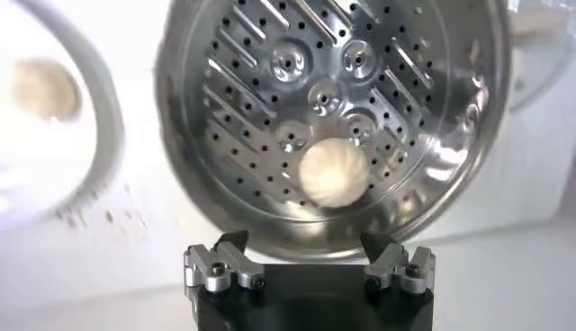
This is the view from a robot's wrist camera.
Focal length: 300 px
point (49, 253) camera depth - 43.7 centimeters
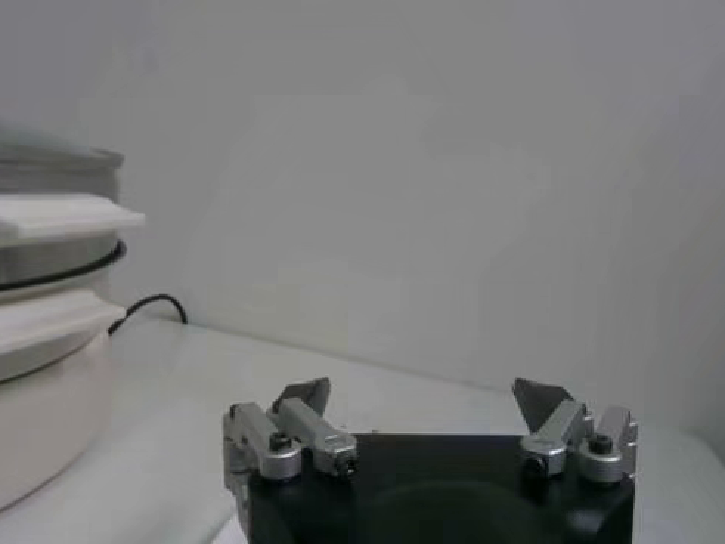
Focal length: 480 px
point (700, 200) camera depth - 46.5 centimeters
